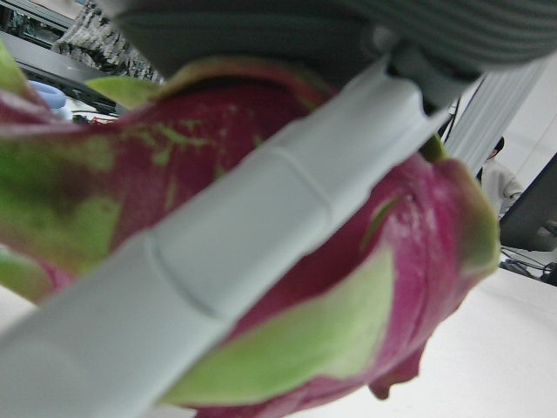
More than 5.1 inches between the camera and the fruit located at (418, 244)? Answer yes or no.
No.
More than 2 inches between the camera and pixel (438, 208)? Answer yes or no.
Yes.
More than 2 inches between the camera and pixel (279, 46)? Answer yes or no.
Yes.
More than 4 inches between the camera and pixel (383, 395)? Answer yes or no.
Yes.
More than 6 inches between the camera and pixel (417, 244)? Answer yes or no.
No.
